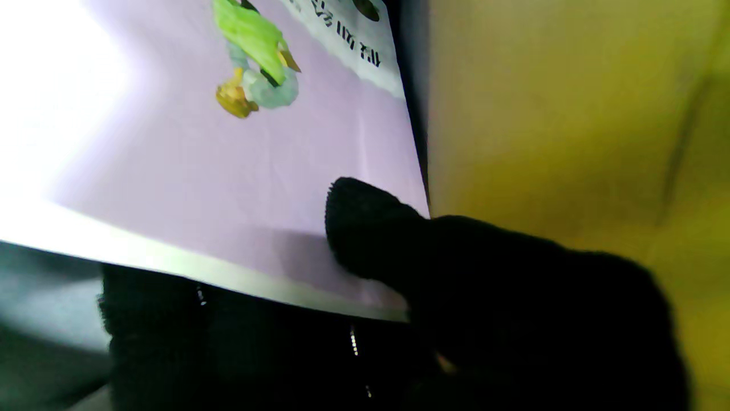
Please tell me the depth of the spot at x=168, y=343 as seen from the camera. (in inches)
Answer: 2.9 inches
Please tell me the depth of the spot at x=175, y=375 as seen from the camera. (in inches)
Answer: 2.7 inches
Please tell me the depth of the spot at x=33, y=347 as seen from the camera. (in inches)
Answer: 4.2 inches
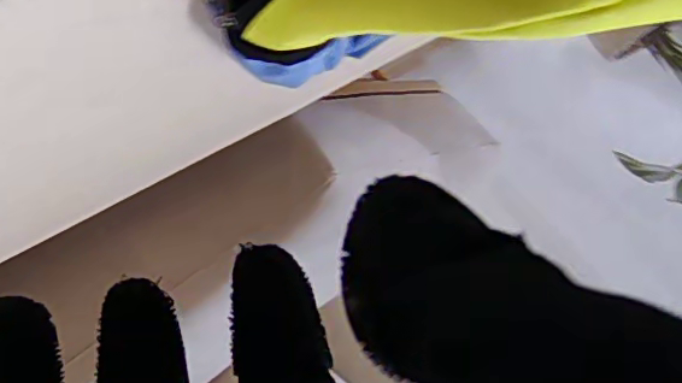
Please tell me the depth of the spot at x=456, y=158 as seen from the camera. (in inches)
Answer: 30.8 inches
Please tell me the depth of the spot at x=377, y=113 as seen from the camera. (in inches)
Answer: 29.7 inches
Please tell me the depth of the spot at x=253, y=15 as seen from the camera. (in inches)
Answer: 12.0 inches
